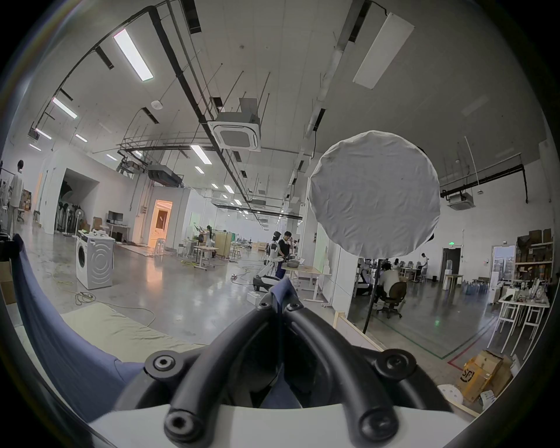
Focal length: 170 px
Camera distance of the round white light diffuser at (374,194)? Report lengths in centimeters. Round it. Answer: approximately 81 cm
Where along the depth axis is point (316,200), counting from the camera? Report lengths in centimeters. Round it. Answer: approximately 107 cm
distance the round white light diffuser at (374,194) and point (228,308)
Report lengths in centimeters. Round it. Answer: approximately 285 cm
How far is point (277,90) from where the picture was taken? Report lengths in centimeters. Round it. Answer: approximately 357 cm
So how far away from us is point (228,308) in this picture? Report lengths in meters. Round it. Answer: approximately 2.62 m
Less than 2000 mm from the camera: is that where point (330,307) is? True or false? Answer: false
